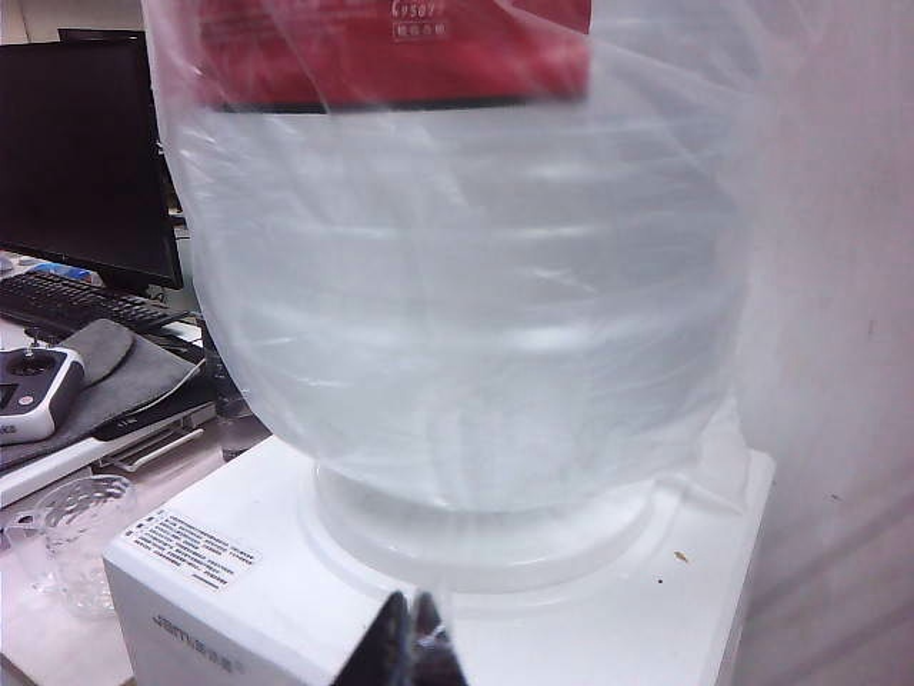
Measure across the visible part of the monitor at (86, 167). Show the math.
Actual size: about 34.3 cm
Edges: (82, 42), (90, 268)
Size in the image = sqrt((90 - 82)^2 + (268 - 42)^2) = 226 px
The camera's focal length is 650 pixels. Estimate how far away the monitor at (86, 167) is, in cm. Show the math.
Depth = focal length * actual size / size in the image = 650 * 34.3 / 226 = 98.7 cm
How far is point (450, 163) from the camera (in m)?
0.20
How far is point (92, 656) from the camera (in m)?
0.52
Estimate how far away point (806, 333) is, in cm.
40.6
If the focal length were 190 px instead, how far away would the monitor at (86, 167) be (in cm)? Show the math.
Depth = focal length * actual size / size in the image = 190 * 34.3 / 226 = 28.8 cm
